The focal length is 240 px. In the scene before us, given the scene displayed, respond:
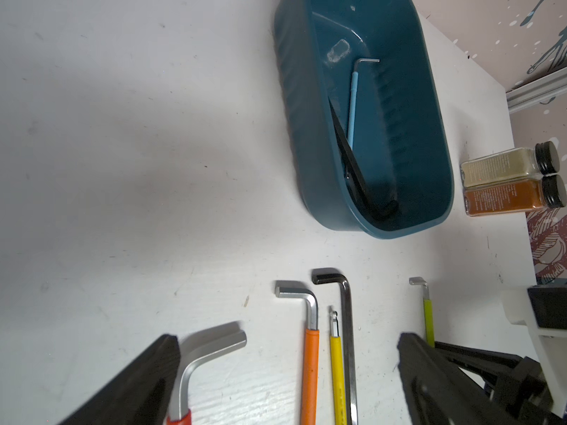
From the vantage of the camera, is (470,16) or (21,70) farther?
(470,16)

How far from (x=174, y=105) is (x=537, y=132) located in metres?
0.832

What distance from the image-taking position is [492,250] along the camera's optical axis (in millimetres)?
418

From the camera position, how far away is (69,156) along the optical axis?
145mm

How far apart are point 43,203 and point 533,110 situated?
92.6cm

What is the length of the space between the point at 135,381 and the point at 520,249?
2.248 ft

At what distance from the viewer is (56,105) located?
5.71 inches

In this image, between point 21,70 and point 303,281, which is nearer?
point 21,70

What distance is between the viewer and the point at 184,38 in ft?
0.621

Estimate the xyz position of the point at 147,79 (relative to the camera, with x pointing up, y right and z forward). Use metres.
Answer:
(0.090, -0.097, 0.172)

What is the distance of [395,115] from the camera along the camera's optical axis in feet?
0.920

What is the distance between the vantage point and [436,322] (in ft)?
1.001

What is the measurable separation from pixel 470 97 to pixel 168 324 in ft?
2.007

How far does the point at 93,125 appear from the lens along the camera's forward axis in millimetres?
153

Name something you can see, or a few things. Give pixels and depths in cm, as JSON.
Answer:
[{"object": "lime hex key", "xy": [429, 319], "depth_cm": 29.0}, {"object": "dark key", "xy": [358, 172], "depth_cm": 24.8}, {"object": "storage box", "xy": [369, 121], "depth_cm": 28.4}, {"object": "blue key", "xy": [353, 107], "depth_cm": 26.9}]

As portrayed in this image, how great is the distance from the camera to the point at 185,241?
0.559 feet

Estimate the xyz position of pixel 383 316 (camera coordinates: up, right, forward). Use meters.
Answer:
(-0.106, 0.110, 0.259)

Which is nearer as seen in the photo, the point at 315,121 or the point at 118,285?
the point at 118,285
